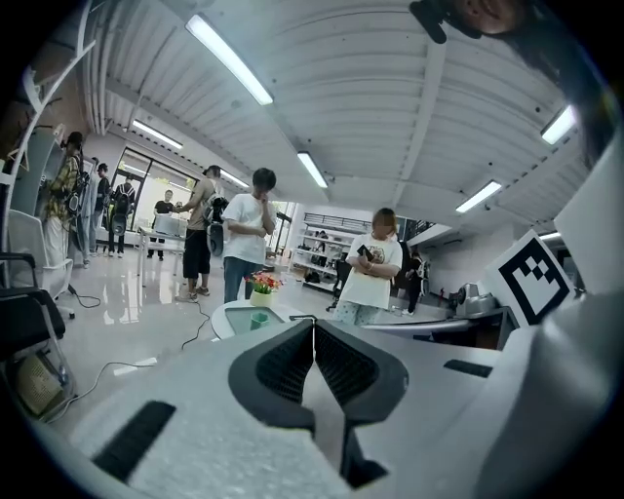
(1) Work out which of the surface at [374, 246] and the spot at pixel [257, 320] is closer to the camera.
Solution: spot at pixel [257, 320]
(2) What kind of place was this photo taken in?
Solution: A bright indoor room, like a workshop or showroom
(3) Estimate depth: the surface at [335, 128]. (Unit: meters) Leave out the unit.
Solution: 1.84
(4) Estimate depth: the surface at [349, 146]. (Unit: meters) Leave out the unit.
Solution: 2.18
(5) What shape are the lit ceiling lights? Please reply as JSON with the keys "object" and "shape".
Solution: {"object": "ceiling lights", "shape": "long, narrow rectangle"}
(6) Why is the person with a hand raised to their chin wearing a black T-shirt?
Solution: Their T-shirt is white, not black.
